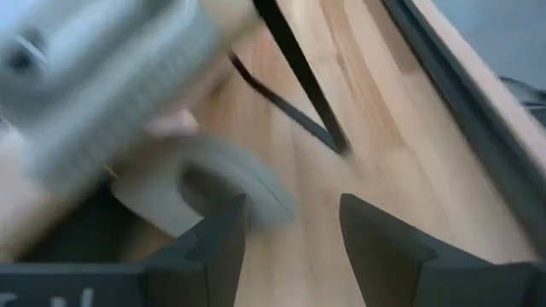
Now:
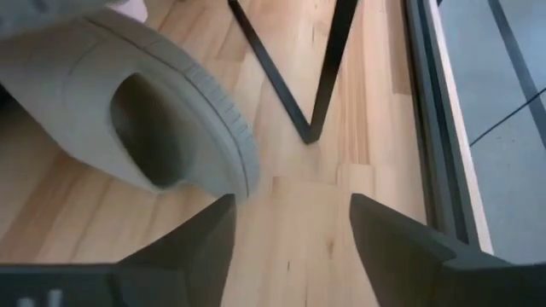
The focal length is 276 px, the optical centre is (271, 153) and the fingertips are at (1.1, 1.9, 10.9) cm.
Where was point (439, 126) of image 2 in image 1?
[460, 93]
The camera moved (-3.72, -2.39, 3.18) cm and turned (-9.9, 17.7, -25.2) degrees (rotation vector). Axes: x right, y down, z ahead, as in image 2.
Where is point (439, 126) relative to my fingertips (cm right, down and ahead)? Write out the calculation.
In image 1: (460, 93)
Lens distortion: small
Corrected for the turn = (460, 93) rotated by (9.9, -17.7, 25.2) degrees = (375, 115)
Shift in x = 375 - 439 = -64 px
Pixels from centre = 375 - 271 = 104 px
Depth = (focal length · move right - pixels from centre · move ahead) / shift = (276 · (-3.72) - 104 · 3.18) / (-64) = (-1026.72 - 330.72) / (-64) = -1357.44 / (-64) = 21.2 cm
Right of the camera = (x - centre x) · depth / focal length = (439 - 271) · 21.2 / 276 = 12.9 cm
Down from the camera = (y - centre y) · depth / focal length = (126 - 153) · 21.2 / 276 = -2.1 cm
Offset = (right, down, depth) - fingertips = (12.9, -2.1, 21.2) - (1.1, 1.9, 10.9) = (11.8, -4.0, 10.3) cm
Between the fingers? no
